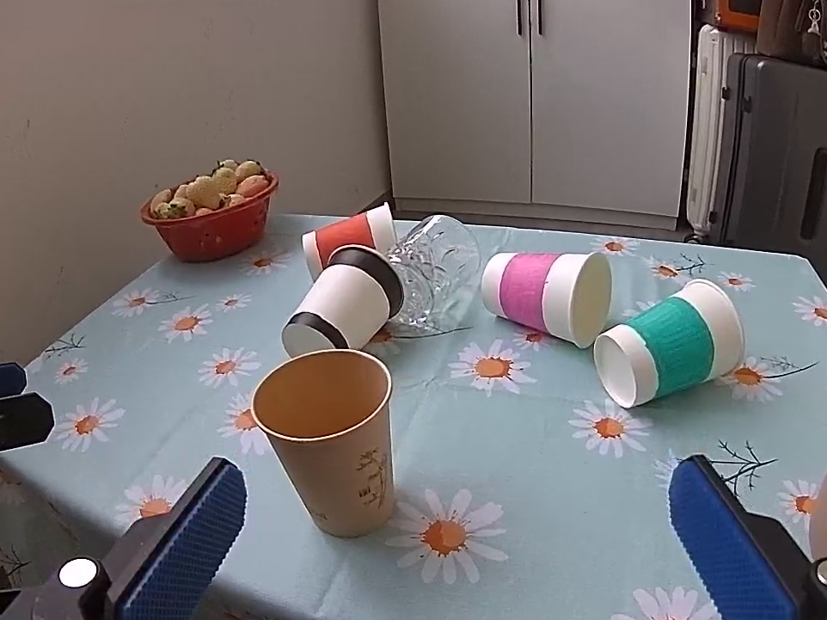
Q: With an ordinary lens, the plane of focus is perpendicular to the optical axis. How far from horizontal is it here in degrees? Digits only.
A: 59
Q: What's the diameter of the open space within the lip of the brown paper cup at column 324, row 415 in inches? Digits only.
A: 2.5
